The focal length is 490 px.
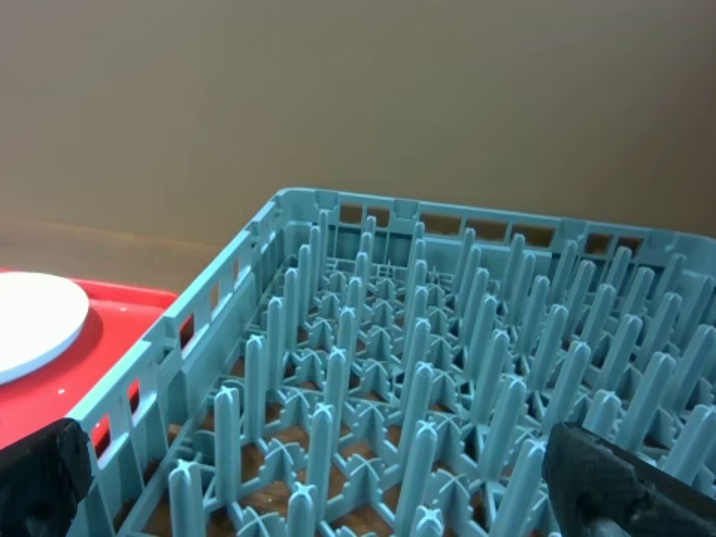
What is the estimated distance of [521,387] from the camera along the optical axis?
0.944 ft

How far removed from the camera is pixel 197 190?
0.619 m

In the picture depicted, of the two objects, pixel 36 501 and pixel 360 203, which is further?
pixel 360 203

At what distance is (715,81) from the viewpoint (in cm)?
53.0

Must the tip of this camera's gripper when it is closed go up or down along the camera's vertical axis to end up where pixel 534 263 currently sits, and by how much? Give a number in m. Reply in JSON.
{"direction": "up", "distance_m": 0.040}

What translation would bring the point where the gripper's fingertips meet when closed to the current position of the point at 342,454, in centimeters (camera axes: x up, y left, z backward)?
(-9.4, 0.3, -24.1)

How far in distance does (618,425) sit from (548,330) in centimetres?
8.7

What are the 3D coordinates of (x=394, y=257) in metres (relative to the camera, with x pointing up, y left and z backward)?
(0.014, -0.043, -0.600)

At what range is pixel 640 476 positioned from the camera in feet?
0.241

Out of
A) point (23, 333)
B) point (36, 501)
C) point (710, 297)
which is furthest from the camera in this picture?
point (710, 297)

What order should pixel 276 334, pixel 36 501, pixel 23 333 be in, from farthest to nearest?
pixel 23 333 > pixel 276 334 > pixel 36 501

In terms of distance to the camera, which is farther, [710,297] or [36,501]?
[710,297]

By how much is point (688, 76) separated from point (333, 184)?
0.391 m

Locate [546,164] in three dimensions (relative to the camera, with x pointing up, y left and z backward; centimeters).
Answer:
(11.9, -21.4, -57.1)

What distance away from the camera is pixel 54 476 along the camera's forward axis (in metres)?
0.078

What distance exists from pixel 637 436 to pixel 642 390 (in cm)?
3.5

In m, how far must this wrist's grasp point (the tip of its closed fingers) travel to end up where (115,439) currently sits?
0.197

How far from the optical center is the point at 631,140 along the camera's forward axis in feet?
1.828

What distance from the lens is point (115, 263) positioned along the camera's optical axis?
0.577m

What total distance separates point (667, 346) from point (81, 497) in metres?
0.510

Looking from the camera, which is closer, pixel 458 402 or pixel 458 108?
pixel 458 402

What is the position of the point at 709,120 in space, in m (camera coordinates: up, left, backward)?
(0.158, -0.372, -0.545)

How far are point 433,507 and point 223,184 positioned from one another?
0.464m

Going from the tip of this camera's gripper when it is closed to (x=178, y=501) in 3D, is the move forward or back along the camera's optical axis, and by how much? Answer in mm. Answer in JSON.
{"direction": "forward", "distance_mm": 109}

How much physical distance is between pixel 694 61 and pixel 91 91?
2.240 ft

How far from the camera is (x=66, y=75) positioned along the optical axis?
0.576 meters

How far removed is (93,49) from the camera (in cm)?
56.1
